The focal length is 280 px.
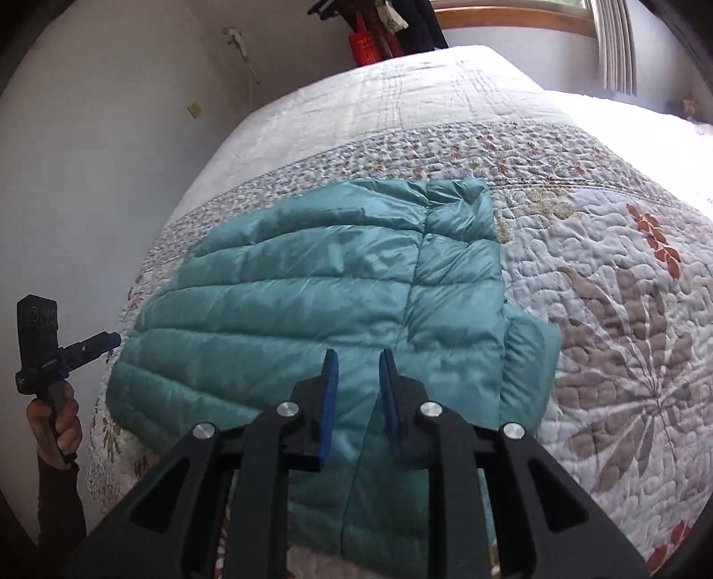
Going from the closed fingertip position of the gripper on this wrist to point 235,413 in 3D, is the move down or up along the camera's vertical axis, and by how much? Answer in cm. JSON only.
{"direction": "down", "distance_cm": 5.0}

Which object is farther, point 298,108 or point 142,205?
point 142,205

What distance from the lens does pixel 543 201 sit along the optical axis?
22.3cm

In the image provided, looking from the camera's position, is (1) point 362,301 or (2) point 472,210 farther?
(2) point 472,210

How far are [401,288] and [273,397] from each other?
0.112 m

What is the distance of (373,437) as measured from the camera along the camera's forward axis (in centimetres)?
12.4

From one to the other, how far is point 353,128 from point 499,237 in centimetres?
36.8

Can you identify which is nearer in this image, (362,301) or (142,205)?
(362,301)

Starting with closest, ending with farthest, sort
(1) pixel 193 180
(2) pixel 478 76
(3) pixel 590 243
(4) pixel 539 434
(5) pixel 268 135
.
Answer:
(4) pixel 539 434, (3) pixel 590 243, (2) pixel 478 76, (5) pixel 268 135, (1) pixel 193 180

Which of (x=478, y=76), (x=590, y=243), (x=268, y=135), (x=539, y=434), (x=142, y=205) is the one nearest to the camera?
(x=539, y=434)

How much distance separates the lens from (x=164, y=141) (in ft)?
3.286

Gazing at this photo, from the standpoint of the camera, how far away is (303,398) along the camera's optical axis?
0.089 metres

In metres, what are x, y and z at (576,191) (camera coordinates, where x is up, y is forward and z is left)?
(0.111, 0.214, -0.242)

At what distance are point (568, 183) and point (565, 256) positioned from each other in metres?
0.112

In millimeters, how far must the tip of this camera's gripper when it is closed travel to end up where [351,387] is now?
21

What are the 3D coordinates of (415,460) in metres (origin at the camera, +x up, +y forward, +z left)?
(-0.048, 0.066, -0.016)

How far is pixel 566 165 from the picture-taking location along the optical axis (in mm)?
233

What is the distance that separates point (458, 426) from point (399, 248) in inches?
6.15

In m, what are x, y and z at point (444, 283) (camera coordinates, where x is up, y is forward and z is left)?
(0.006, 0.177, -0.058)

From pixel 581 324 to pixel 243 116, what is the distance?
203.3cm

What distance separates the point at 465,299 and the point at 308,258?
130 mm

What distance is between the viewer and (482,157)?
11.19 inches

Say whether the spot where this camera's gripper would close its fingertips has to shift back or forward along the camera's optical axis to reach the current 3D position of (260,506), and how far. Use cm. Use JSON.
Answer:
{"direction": "back", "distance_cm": 8.5}

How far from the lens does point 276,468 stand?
57 millimetres

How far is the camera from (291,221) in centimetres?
26.9

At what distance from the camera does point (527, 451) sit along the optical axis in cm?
5.6

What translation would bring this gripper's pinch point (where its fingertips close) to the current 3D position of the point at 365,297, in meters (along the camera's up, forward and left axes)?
(0.033, 0.055, -0.004)
